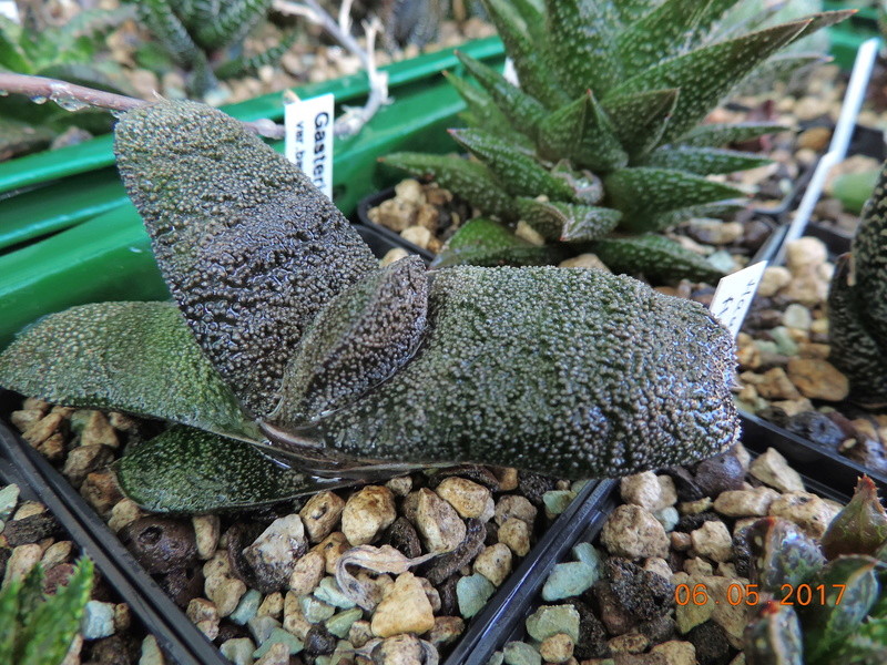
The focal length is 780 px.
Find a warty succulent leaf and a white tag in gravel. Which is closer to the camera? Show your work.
Warty succulent leaf: pixel (551, 377), depth ≈ 9.0 cm
White tag in gravel: pixel (311, 137), depth ≈ 15.3 cm
Depths: 9.0 < 15.3
Closer to the camera: warty succulent leaf
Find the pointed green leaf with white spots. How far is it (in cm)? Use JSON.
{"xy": [207, 474], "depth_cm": 10.7}
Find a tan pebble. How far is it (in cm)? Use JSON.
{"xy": [403, 609], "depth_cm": 10.2}
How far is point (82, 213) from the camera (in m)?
0.149
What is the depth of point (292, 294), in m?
0.102
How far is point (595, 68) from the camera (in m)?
0.140
